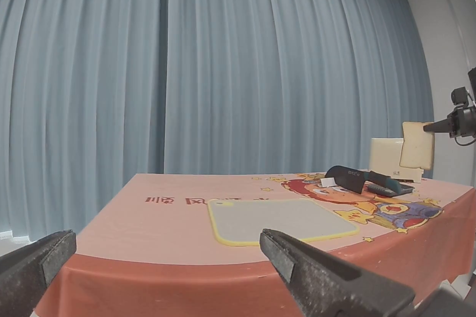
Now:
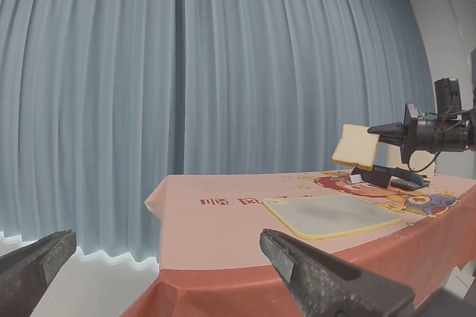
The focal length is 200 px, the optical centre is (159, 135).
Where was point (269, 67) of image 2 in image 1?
[253, 67]
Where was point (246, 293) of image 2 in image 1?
[126, 286]
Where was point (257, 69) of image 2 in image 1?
[241, 69]
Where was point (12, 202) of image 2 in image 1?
[3, 198]
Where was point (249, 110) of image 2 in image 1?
[232, 110]
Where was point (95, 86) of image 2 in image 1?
[81, 86]
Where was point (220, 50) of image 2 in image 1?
[202, 51]
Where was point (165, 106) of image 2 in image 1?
[147, 107]
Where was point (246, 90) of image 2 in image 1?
[228, 90]
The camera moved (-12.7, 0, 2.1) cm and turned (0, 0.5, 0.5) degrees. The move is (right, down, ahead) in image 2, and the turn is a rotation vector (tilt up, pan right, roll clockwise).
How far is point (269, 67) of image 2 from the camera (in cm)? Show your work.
Match in image 1: (253, 67)
Lens distortion: too large to triangulate
Depth ≈ 122.2 cm
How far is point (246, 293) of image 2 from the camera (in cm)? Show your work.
Match in image 1: (126, 286)
Lens distortion: too large to triangulate
Depth ≈ 16.5 cm
